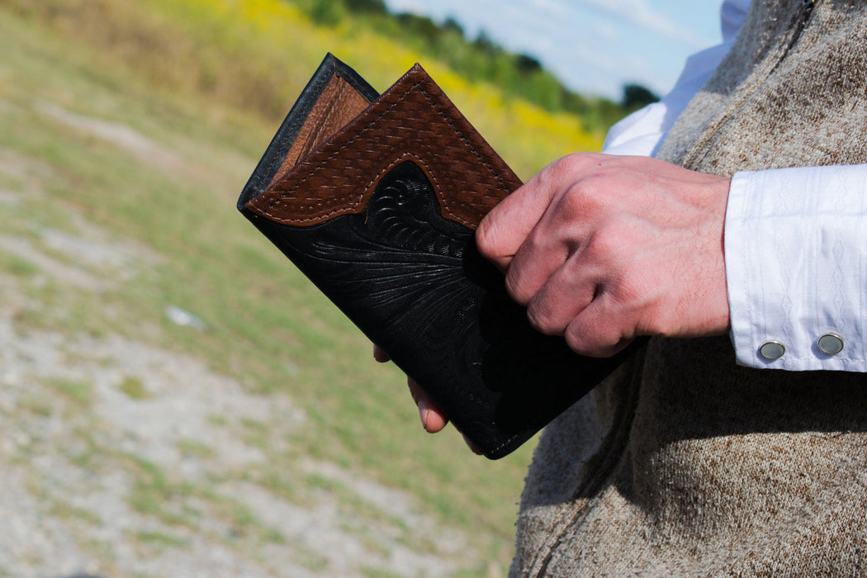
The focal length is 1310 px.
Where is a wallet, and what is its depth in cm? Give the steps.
Pixel: (414, 248)
Endpoints: (304, 92), (539, 428)
Size in pixels = √((539 − 304)² + (428 − 92)²) = 410 px
Physical size ≈ 19.5 cm
Distance = focal length × physical size ÷ size in pixels = 1310 × 19.5 ÷ 410 = 62.3 cm
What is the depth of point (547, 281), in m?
0.568
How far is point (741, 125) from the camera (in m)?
0.609
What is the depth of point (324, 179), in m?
0.595
